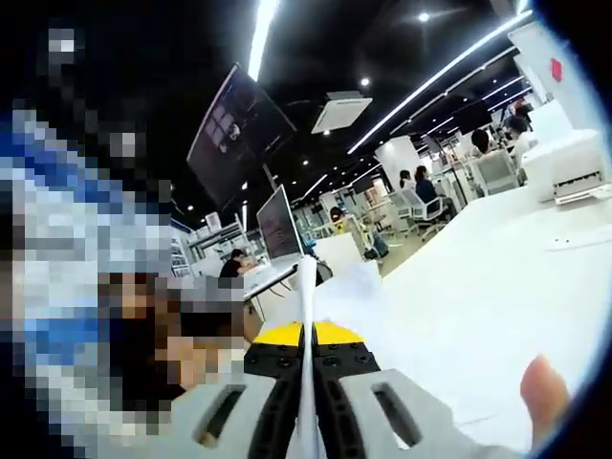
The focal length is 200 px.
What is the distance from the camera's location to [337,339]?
8.7 cm

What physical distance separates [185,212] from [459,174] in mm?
6065

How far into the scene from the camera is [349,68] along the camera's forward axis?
83.68 inches

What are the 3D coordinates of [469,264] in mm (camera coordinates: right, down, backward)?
(366, 73, -340)

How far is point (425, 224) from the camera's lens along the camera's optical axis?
9.347 ft

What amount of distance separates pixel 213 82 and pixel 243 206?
3.40 metres

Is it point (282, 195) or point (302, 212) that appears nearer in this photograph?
point (282, 195)

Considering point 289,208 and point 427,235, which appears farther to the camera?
point 427,235

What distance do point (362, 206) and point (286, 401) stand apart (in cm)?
510.6

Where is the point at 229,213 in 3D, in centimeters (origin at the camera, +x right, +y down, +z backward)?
(-190.5, -46.0, -472.0)

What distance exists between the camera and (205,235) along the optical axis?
4.25m

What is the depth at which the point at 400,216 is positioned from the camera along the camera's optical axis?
3368mm

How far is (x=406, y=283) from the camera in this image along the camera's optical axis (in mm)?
442

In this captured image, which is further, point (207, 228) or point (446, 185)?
point (207, 228)

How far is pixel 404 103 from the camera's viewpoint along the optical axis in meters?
3.26

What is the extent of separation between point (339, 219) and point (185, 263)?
3.21 metres

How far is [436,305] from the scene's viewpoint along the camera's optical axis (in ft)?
0.96

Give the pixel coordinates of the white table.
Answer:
(498, 277)
